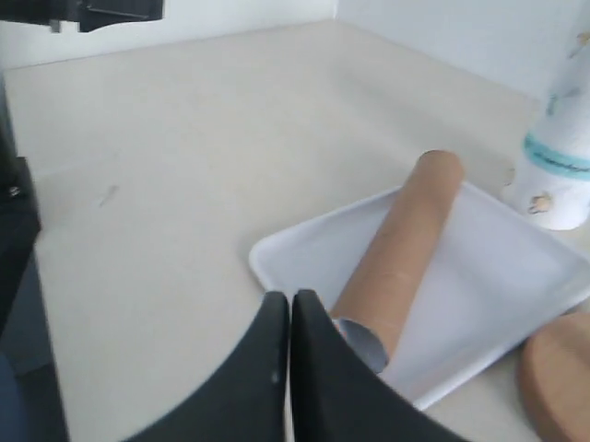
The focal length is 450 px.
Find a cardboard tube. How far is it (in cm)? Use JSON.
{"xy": [375, 299], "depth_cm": 31.4}
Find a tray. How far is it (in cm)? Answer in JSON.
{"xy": [501, 276], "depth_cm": 39.8}
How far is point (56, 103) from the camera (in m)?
0.690
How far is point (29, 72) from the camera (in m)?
0.802
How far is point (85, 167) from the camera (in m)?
0.540
